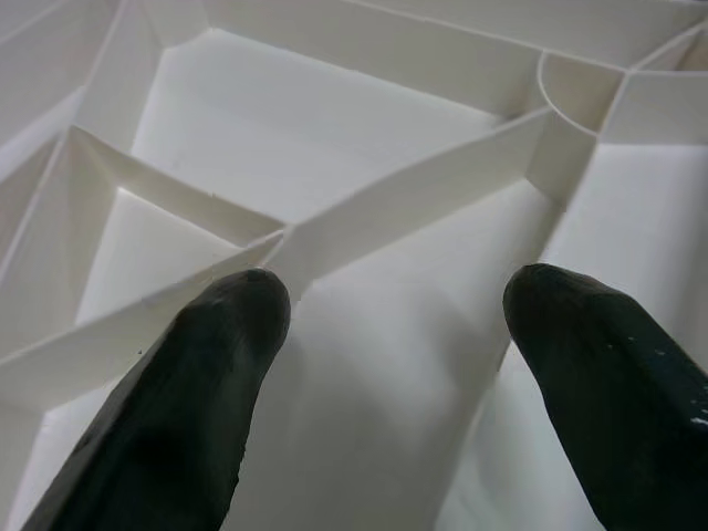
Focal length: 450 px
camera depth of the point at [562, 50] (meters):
0.186
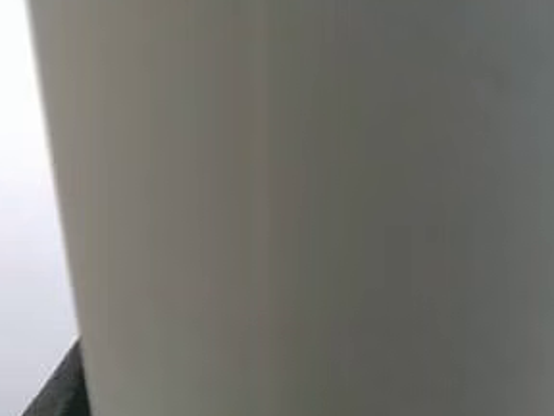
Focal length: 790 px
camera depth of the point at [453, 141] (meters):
0.053
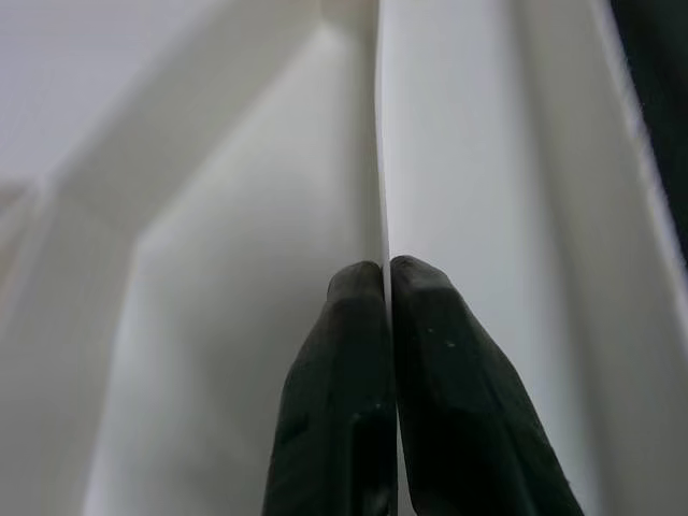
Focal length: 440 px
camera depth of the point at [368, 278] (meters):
0.079
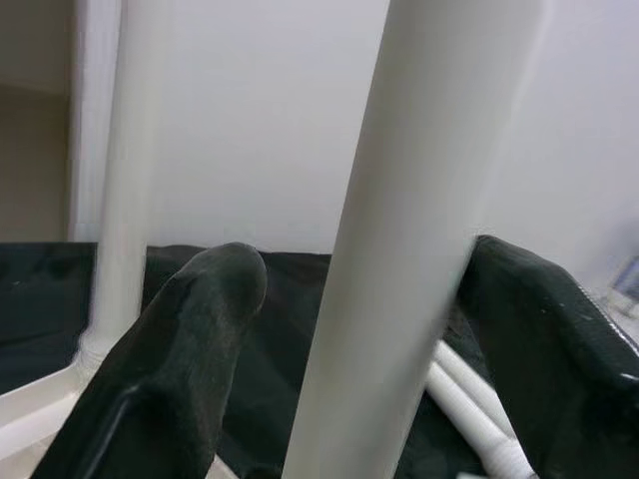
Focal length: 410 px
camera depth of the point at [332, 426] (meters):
0.090
